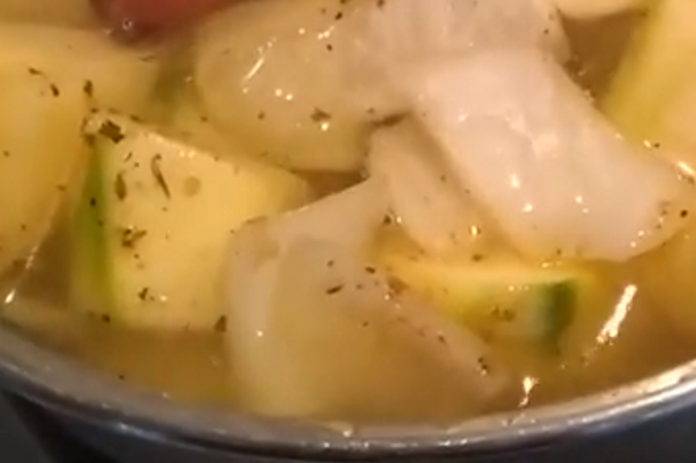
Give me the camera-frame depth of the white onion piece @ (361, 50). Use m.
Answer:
Estimated at 0.533 m.
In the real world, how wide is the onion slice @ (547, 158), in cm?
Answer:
Around 2.5 cm, I'd say.
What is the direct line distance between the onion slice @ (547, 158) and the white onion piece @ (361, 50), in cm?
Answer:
approx 3.7 cm
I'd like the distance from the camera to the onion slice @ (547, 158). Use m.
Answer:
0.521 m from the camera.
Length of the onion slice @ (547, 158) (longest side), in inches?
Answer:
Around 1.9 in, longest side.
